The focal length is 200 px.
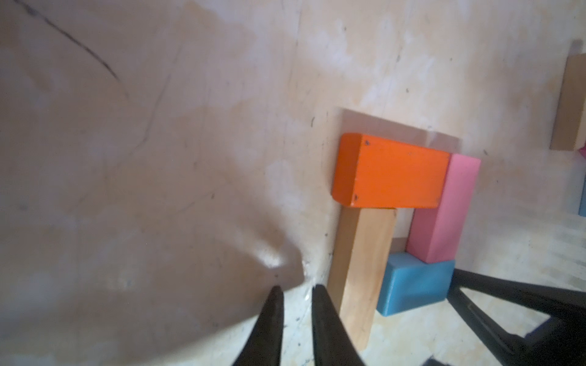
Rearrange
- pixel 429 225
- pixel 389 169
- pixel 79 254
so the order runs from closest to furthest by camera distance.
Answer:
pixel 79 254 < pixel 389 169 < pixel 429 225

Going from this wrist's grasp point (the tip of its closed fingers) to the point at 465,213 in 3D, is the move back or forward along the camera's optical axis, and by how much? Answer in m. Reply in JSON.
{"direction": "forward", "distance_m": 0.030}

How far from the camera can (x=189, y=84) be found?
6.7 centimetres

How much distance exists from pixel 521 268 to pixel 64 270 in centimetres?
35.3

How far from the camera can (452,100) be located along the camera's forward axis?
12.2cm

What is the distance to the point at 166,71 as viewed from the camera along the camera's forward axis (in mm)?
64

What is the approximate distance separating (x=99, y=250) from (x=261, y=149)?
61 mm

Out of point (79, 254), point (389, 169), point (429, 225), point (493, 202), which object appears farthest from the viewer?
point (493, 202)

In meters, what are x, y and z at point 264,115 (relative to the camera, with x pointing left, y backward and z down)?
(0.012, -0.079, -0.024)

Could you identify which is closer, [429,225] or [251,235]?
[251,235]

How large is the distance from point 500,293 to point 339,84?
15.5 cm

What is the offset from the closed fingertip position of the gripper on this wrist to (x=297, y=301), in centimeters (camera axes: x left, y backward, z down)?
(-0.1, -0.9, 0.7)

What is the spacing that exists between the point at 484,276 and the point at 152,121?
0.198 m

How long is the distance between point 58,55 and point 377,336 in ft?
0.632

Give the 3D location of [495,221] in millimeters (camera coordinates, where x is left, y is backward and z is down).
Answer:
(-169, -174, 32)

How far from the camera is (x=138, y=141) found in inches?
2.55

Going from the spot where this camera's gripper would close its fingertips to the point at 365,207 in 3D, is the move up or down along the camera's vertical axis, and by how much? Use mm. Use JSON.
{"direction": "up", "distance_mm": 39}

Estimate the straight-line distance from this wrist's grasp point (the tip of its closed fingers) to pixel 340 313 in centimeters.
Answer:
2.3

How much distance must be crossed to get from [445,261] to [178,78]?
163mm

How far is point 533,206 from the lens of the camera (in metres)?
0.201

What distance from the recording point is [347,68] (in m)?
0.090

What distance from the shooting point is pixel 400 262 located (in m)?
0.117

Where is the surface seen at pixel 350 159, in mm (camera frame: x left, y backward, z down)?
(-23, -88, -8)

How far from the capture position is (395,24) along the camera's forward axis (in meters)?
0.096

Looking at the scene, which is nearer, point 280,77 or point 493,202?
point 280,77

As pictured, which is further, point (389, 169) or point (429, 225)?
point (429, 225)

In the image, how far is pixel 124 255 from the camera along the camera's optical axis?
0.069 metres
